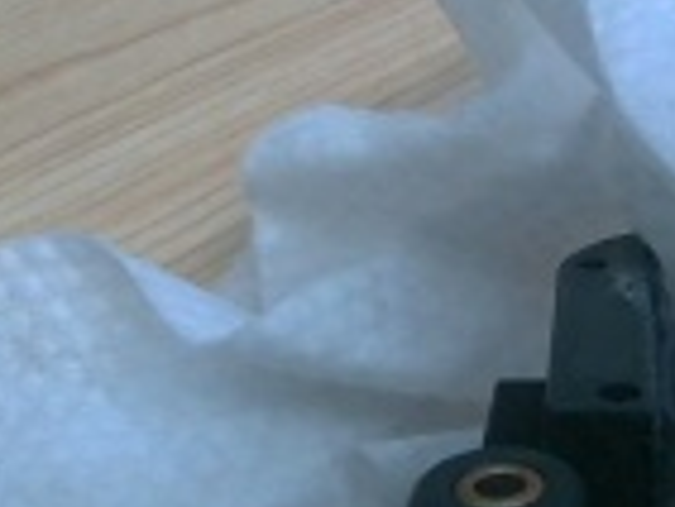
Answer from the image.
Of the two, point (308, 203) and point (98, 55), which is closest to the camera? Use a full sentence. Answer: Of the two, point (308, 203) and point (98, 55), the one nearest the camera is point (308, 203).
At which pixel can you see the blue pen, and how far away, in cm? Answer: I don't see any blue pen in this image.
Can you see a crumpled wipe? (Y/N) Answer: Y
Is point (414, 246) less than 8.5cm away from where the picture was taken? (Y/N) Answer: N
